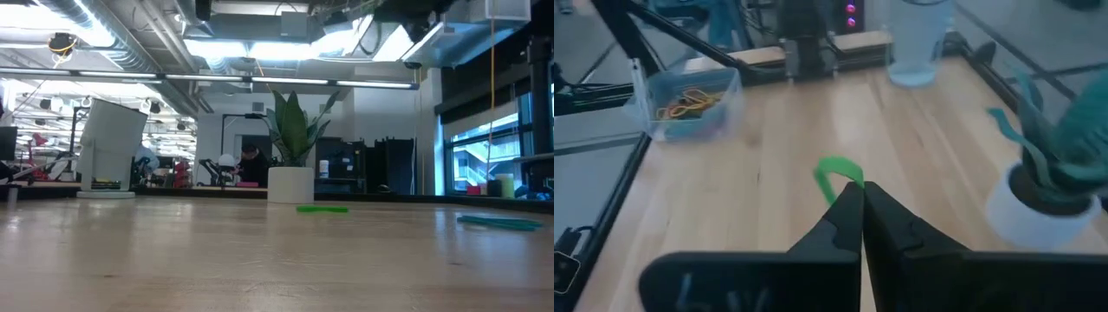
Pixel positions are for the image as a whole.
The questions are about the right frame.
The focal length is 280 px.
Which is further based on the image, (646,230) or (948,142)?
(948,142)

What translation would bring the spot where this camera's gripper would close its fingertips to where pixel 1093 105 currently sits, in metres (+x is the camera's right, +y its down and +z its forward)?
(0.257, -0.069, 0.175)

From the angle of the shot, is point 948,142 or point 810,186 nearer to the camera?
point 810,186

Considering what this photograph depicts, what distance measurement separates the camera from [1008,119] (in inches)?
20.33

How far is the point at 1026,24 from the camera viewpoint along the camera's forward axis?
245.9 centimetres

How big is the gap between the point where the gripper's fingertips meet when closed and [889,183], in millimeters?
347

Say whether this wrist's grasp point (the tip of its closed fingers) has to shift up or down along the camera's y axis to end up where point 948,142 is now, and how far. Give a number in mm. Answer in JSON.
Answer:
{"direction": "up", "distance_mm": 40}

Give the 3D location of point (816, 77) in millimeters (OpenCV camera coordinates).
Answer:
(-32, -185, 675)

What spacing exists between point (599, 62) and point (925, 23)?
3.291 m

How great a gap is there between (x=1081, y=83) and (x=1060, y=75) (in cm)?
14.0

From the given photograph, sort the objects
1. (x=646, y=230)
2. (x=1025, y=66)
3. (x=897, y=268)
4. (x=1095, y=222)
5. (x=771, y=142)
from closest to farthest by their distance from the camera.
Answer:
(x=897, y=268)
(x=1095, y=222)
(x=646, y=230)
(x=771, y=142)
(x=1025, y=66)

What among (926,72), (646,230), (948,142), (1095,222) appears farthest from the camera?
(926,72)

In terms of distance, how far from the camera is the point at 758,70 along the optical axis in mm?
661

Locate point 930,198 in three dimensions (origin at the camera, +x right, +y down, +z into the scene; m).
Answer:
(0.150, 0.065, 0.419)

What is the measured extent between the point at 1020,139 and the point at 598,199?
61.3 cm

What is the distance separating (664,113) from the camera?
599 millimetres

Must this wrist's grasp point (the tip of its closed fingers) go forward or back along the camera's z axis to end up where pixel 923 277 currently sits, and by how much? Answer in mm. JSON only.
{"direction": "back", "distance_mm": 57}

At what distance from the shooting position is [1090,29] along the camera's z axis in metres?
2.284

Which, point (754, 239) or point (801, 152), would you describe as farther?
point (801, 152)

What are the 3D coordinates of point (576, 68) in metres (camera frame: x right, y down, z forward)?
(-2.325, -0.788, 2.565)

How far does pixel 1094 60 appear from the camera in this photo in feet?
6.537

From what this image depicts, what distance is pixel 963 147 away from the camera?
48.1 cm

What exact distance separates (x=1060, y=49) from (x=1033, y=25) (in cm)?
46.3

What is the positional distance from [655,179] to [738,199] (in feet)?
0.576

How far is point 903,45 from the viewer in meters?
0.570

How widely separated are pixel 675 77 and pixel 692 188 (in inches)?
11.17

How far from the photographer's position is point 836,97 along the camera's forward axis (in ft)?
2.017
